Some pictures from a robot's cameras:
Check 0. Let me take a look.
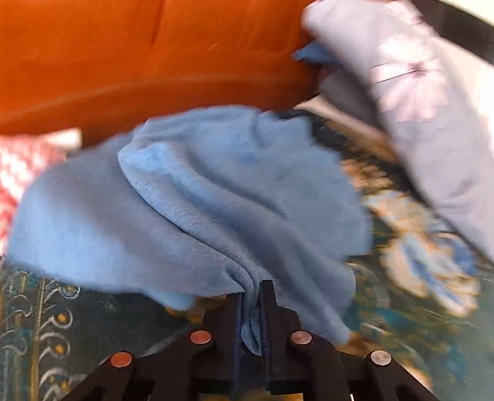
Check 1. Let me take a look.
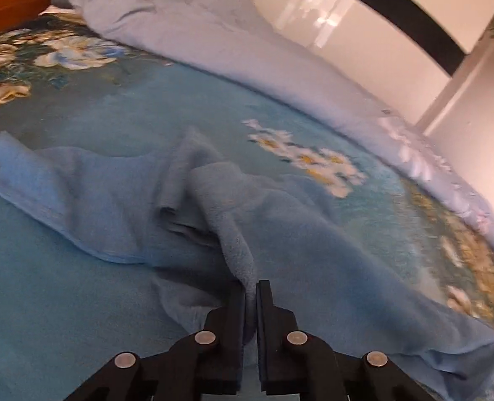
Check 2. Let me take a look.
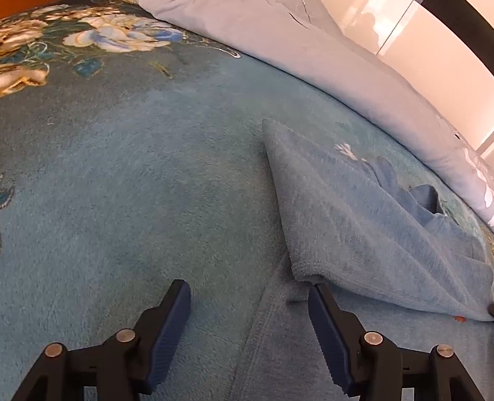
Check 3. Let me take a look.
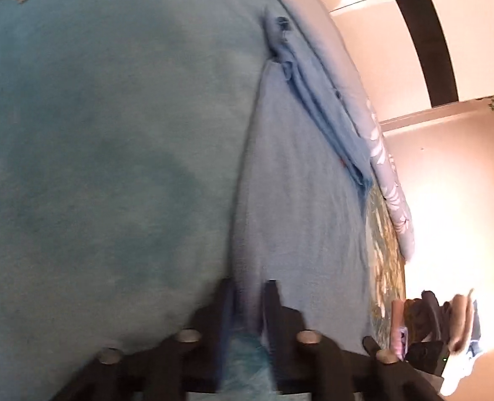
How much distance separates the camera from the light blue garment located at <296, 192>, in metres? 0.211
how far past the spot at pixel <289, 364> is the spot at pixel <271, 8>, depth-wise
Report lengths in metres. 0.302
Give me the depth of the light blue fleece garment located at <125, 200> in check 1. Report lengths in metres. 0.184
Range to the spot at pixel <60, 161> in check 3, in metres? 0.073
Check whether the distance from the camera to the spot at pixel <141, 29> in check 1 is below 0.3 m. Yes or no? no
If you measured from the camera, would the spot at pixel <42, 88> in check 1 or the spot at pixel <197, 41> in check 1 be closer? spot at pixel <42, 88> in check 1
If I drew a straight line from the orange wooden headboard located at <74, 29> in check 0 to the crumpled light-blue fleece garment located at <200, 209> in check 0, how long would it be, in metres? 0.234
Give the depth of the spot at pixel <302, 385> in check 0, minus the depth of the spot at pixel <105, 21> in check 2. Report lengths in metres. -0.254
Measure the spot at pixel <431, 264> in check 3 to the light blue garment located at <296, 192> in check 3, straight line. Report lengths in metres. 2.804
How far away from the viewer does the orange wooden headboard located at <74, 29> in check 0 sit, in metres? 0.176
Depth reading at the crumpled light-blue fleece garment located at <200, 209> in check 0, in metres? 0.163
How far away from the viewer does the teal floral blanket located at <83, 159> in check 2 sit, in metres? 0.141
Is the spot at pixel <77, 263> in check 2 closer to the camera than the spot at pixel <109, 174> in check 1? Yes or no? yes
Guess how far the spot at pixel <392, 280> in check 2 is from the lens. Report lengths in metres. 0.147
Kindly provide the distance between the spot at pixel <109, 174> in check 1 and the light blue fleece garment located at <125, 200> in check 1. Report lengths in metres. 0.032
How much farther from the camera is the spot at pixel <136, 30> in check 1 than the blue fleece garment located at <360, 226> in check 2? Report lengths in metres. 0.277
